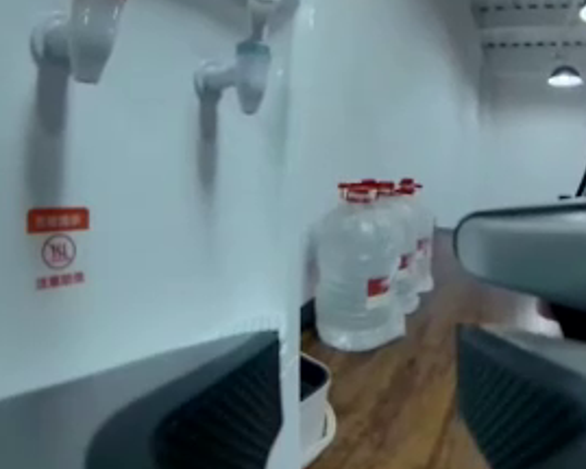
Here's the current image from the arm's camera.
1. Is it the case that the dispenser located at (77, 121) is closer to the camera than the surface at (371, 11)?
yes
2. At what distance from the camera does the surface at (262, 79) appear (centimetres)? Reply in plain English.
The surface at (262, 79) sits 20.1 centimetres from the camera.
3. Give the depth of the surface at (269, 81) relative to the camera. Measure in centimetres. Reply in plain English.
The z-distance from the camera to the surface at (269, 81) is 26.0 centimetres.
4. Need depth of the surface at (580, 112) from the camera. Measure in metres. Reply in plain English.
The camera sees the surface at (580, 112) at a depth of 3.508 metres.
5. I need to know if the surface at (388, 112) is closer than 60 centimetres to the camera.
no
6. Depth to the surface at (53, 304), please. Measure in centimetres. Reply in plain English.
The range from the camera to the surface at (53, 304) is 16.4 centimetres.
